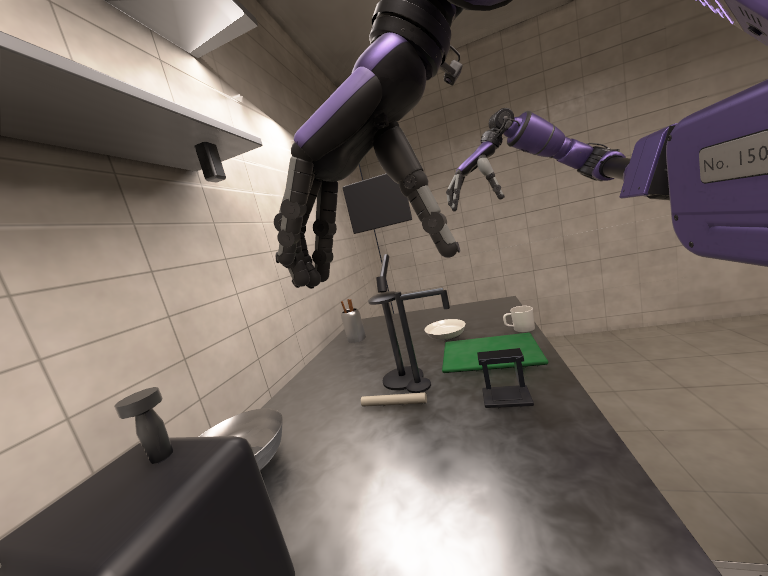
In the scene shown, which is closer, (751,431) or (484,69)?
(751,431)

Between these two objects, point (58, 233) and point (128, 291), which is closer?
point (58, 233)

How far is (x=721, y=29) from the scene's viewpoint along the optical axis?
2.231 meters

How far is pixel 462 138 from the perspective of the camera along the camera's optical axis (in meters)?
2.851

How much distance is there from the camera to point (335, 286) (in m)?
2.084

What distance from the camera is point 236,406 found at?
1104 millimetres

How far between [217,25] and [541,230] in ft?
9.432

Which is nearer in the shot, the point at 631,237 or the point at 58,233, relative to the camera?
the point at 58,233

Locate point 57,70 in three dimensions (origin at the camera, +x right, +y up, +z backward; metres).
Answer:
(-0.575, 0.383, -0.501)

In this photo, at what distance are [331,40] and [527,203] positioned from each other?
222.5 centimetres

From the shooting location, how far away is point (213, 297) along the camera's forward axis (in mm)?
1089

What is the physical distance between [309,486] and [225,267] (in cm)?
87.7

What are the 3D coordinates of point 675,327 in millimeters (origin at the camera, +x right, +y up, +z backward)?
(2755, -373, -2687)

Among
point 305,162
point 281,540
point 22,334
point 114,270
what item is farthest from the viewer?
point 114,270

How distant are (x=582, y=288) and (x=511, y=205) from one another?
111.0cm

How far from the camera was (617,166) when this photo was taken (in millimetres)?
1039

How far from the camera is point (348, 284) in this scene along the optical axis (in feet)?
7.583

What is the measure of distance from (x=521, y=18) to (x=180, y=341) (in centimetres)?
350.6

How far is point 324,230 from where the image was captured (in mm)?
426

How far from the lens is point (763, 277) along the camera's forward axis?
8.238 feet

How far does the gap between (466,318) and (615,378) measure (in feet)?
5.033

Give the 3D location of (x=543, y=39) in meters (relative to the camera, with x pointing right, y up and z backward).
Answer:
(1.412, 2.199, -2.517)

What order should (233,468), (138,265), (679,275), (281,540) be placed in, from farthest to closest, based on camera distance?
(679,275), (138,265), (281,540), (233,468)
